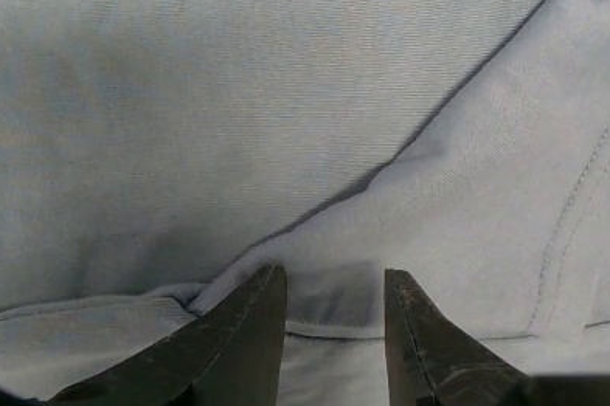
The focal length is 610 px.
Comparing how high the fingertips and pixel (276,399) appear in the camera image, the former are higher.
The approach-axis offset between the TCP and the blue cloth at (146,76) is 2.3 cm.
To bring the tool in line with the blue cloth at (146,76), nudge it left.
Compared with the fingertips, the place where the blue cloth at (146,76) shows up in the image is higher.
